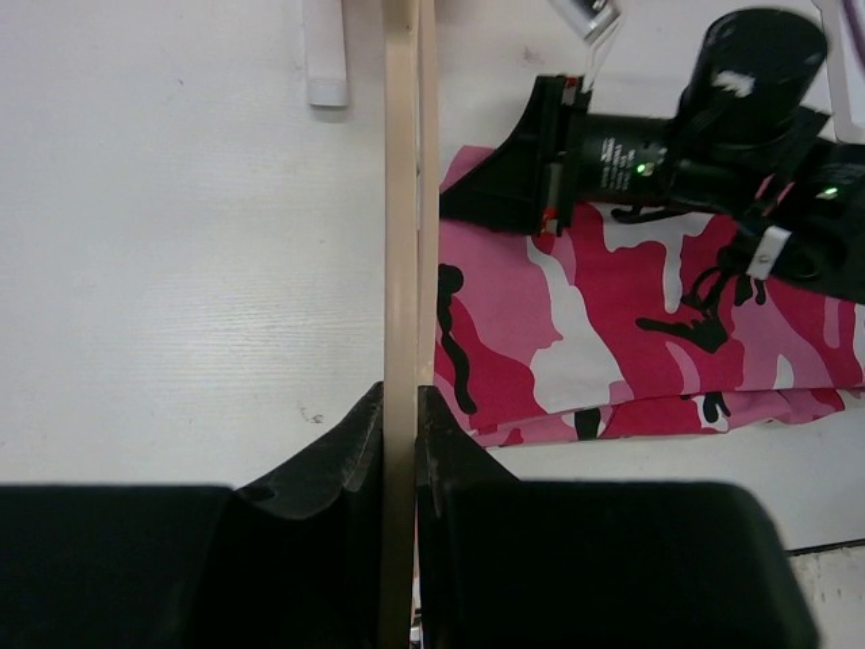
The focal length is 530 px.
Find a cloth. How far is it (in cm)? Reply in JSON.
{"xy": [577, 337], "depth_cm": 40.1}
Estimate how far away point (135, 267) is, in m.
0.364
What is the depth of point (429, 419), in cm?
11.2
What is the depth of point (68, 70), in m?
0.372
